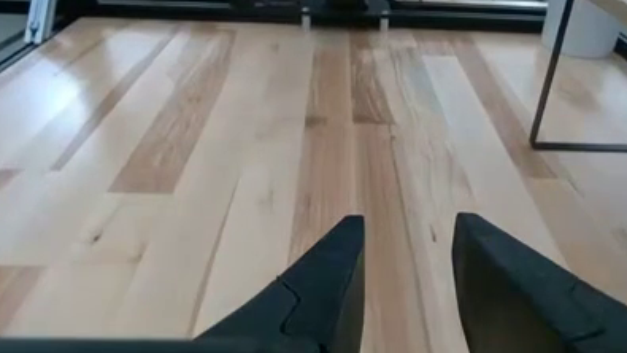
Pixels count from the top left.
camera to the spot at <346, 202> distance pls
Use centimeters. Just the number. 37
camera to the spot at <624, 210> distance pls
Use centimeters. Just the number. 36
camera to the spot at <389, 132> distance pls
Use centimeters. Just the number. 46
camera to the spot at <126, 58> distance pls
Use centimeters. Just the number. 61
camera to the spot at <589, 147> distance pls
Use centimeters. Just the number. 44
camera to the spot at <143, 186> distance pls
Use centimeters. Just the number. 39
